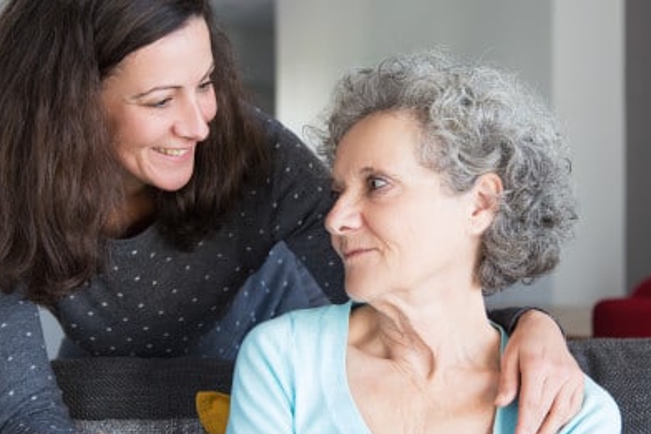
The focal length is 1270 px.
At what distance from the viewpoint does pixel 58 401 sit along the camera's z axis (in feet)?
6.01

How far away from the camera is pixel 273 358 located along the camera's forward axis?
1.63m

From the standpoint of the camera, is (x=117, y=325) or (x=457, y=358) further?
(x=117, y=325)

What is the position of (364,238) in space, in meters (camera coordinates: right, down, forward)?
(0.05, 0.03, 1.56)

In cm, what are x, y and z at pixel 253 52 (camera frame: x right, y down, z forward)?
(-63, -144, 1125)

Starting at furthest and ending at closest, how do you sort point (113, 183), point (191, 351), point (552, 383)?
1. point (191, 351)
2. point (113, 183)
3. point (552, 383)

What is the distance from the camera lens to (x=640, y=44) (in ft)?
21.9

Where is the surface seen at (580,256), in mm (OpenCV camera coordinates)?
(1319, 206, 6531)

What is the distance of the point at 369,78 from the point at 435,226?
0.23 metres

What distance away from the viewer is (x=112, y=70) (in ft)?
5.81

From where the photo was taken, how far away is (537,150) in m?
1.63

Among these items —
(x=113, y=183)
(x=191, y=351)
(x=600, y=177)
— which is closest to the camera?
(x=113, y=183)

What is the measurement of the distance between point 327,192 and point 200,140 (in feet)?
0.73

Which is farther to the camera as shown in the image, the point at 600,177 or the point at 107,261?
the point at 600,177

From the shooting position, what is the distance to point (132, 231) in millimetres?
1991

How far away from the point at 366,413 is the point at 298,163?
20.0 inches

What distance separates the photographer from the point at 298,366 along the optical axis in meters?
1.63

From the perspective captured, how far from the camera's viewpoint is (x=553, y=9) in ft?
21.0

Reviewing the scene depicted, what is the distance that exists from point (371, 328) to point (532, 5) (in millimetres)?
5114

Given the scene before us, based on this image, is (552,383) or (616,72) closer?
(552,383)

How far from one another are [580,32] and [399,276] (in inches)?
205

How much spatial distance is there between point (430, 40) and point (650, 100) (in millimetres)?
1397

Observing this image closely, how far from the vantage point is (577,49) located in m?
6.50
